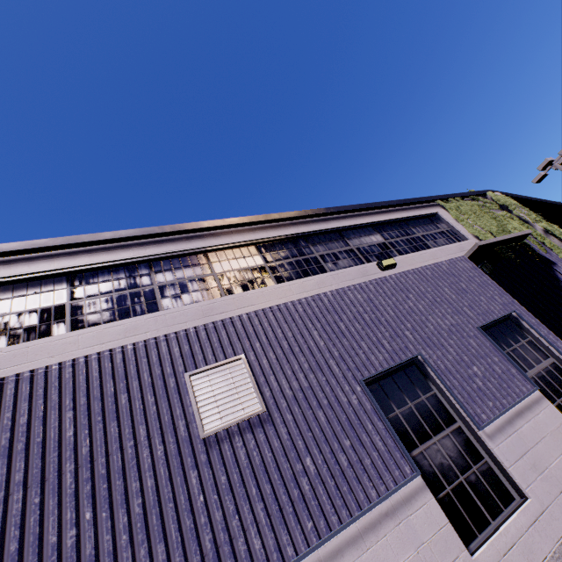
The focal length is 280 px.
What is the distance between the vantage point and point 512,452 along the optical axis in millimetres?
4688

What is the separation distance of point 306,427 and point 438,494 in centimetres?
217

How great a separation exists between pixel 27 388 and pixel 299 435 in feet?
12.8

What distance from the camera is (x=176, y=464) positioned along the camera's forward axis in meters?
3.69

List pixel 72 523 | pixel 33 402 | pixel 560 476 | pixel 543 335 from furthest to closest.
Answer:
pixel 543 335
pixel 560 476
pixel 33 402
pixel 72 523

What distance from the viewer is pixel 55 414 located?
378cm

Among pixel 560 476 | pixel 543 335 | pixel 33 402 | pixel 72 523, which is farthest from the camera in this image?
pixel 543 335

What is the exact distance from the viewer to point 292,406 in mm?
4477

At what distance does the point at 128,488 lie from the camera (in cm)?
343

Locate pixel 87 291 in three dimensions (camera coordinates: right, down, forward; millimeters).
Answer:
(-3628, 189, 5266)

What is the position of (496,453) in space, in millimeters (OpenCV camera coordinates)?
(3548, 2840, 4625)

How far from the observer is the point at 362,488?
154 inches

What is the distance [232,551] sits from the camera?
3.25 metres

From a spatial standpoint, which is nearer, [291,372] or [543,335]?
[291,372]

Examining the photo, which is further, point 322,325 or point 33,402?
point 322,325

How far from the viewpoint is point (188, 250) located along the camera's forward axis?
20.8 feet

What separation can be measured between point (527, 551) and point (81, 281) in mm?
8207

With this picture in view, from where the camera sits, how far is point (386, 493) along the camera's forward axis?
12.9 feet

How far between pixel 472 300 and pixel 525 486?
3.95 meters

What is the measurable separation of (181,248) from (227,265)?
108cm

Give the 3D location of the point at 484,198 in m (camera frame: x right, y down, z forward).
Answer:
(8.34, -3.41, 11.53)

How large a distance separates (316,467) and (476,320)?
5188 mm

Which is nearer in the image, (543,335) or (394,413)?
(394,413)
